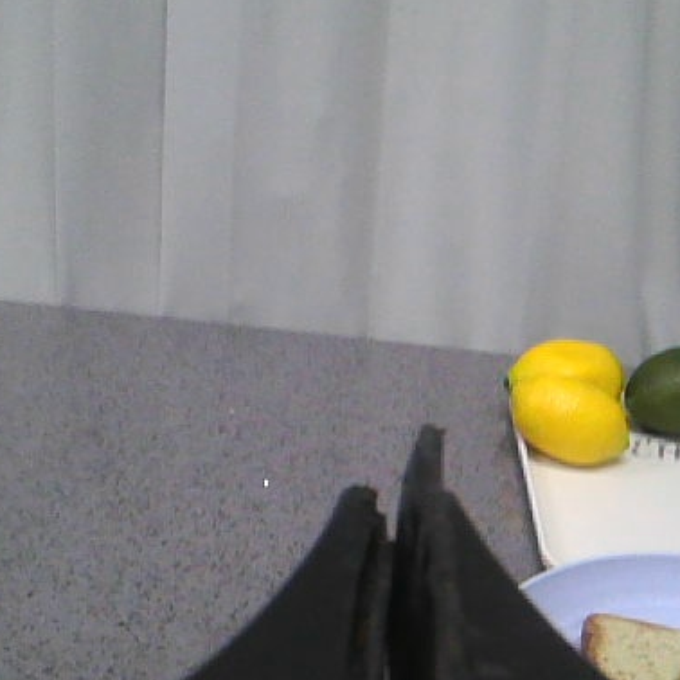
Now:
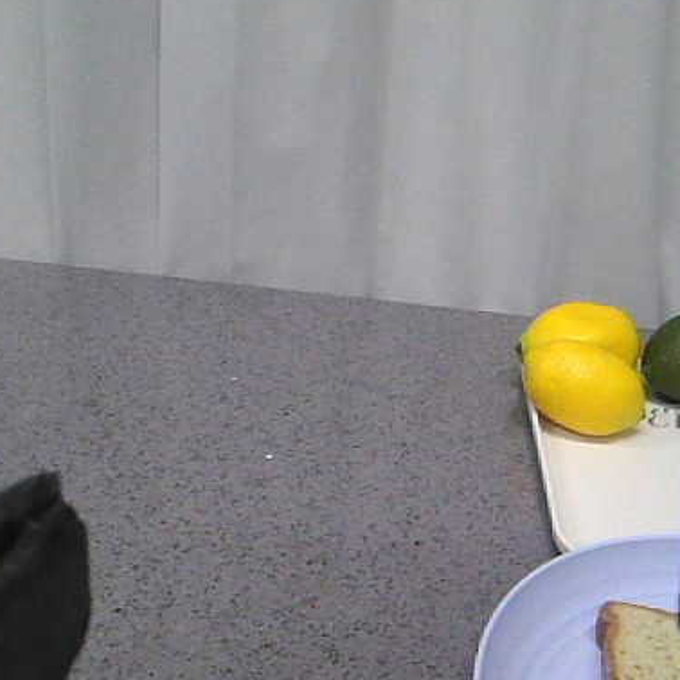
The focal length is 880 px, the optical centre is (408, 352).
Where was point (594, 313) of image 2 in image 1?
[579, 350]
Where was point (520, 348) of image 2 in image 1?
[508, 381]
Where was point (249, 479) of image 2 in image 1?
[247, 503]
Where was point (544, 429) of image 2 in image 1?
[531, 458]
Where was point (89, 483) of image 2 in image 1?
[92, 507]
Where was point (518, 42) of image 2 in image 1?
[504, 93]
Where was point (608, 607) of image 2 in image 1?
[593, 619]
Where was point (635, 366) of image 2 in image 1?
[619, 399]
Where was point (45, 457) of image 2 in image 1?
[50, 483]
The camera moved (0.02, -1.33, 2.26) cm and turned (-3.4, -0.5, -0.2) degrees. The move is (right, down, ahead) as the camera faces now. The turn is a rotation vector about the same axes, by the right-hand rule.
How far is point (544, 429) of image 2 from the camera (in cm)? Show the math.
In image 1: (531, 458)
Lens distortion: small
With the camera's turn undone = (531, 458) rotated by (3.4, 0.5, 0.2) degrees = (538, 406)
Parallax in y = 406 − 429 = -23 px
Pixels from centre = 406 − 352 = 54 px
Depth = (focal length × move down − pixels from centre × move ahead) ÷ parallax = (880 × (-1.33) − 54 × 2.26) ÷ (-23) = (-1170.4 − 122.04) ÷ (-23) = -1292.44 ÷ (-23) = 56.2 cm
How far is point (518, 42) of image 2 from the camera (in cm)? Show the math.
In image 1: (504, 93)
Lens distortion: small
With the camera's turn undone = (504, 93) rotated by (3.4, 0.5, 0.2) degrees = (515, 35)
Parallax in y = 35 − 42 = -7 px, too small to triangulate
Depth ≈ 66.5 cm
